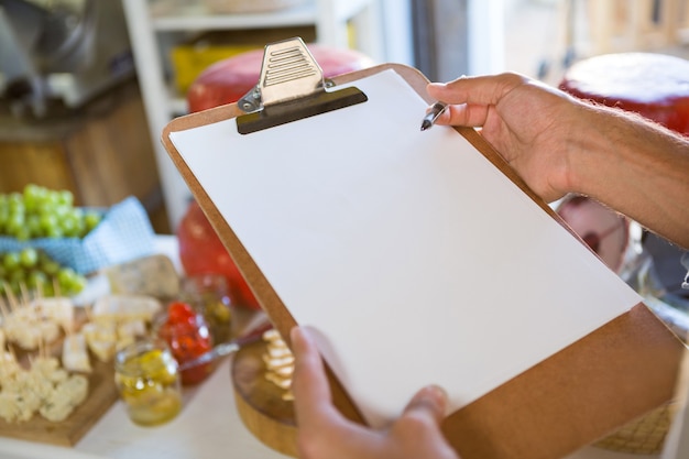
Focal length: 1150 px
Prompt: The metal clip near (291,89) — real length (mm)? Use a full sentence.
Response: Along its longest axis, the metal clip near (291,89) measures 98 millimeters.

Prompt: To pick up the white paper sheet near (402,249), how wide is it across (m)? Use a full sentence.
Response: To fit around the white paper sheet near (402,249), the fingers should spread 0.198 meters.

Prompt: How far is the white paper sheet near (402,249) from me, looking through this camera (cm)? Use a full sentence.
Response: From the viewpoint of this photo, the white paper sheet near (402,249) is 86.1 centimeters away.

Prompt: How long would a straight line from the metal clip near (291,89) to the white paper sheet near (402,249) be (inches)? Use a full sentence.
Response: The straight-line distance between the metal clip near (291,89) and the white paper sheet near (402,249) is 7.1 inches.

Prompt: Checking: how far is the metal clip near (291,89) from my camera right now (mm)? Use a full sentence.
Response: The estimated depth of the metal clip near (291,89) from the camera is 950 millimeters.

